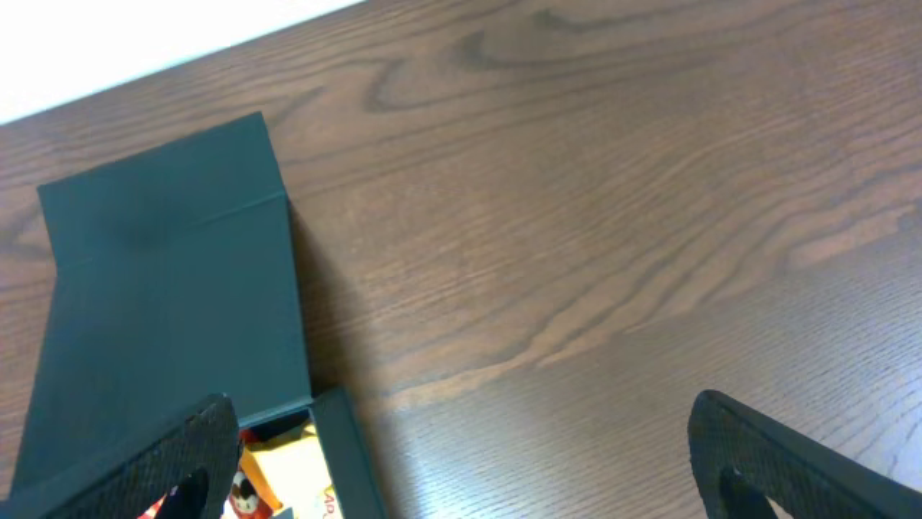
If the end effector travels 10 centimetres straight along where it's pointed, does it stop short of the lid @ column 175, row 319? Yep.
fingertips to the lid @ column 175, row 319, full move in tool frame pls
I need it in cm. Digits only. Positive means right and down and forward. [-21.1, 11.4, 22.1]
